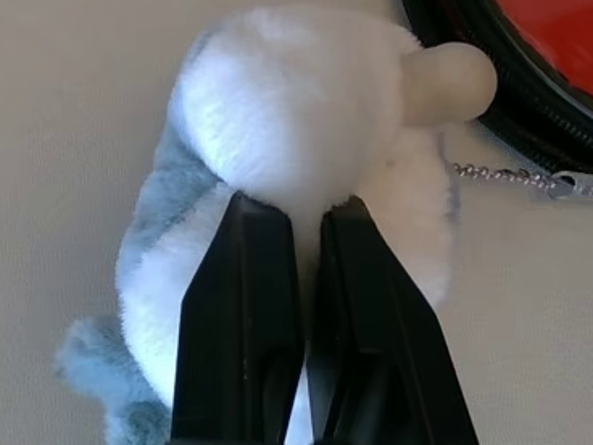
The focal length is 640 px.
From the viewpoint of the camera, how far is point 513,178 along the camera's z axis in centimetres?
19.9

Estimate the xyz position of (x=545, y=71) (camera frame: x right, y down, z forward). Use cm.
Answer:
(6.9, -4.2, 18.1)

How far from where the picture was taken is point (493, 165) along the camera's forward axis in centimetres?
20.0

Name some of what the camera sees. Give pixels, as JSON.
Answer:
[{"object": "white fluffy wad", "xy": [311, 112]}]

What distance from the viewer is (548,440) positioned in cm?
18.3

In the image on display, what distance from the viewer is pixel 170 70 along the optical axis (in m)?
0.197

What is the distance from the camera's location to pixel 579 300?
0.192 meters

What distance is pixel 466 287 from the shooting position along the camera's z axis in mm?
193

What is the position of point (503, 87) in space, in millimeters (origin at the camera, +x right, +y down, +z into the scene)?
(60, -39, 188)

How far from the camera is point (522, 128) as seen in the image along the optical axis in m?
0.193

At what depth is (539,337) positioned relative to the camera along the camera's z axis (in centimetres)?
19.0
